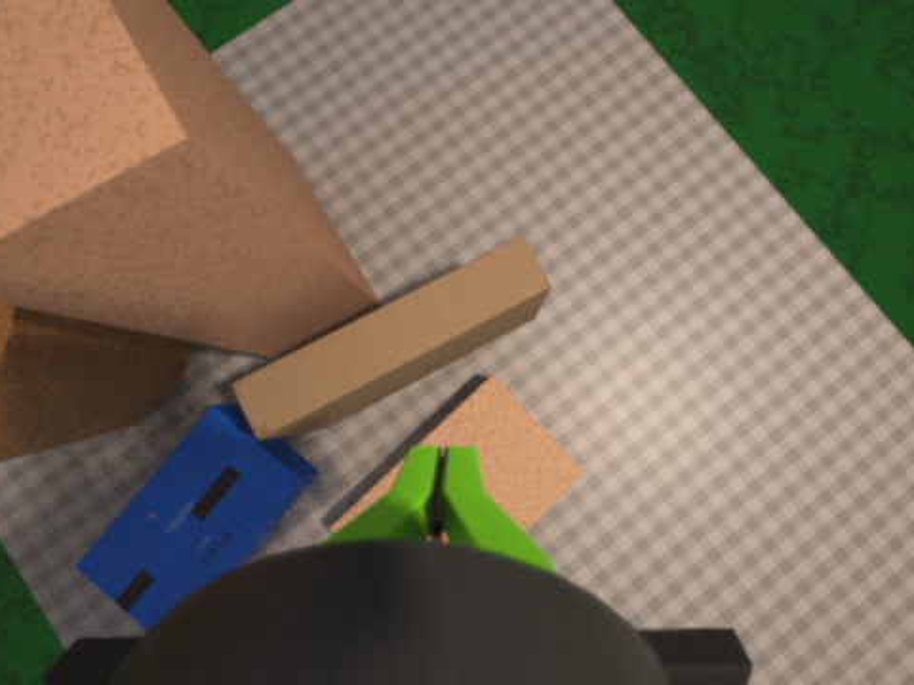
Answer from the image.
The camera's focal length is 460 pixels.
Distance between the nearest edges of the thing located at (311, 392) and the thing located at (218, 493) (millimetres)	23
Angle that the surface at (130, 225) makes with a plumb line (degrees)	0
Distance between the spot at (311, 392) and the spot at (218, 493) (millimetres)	114
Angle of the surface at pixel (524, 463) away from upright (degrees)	90
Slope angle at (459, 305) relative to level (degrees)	0
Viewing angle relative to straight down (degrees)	8
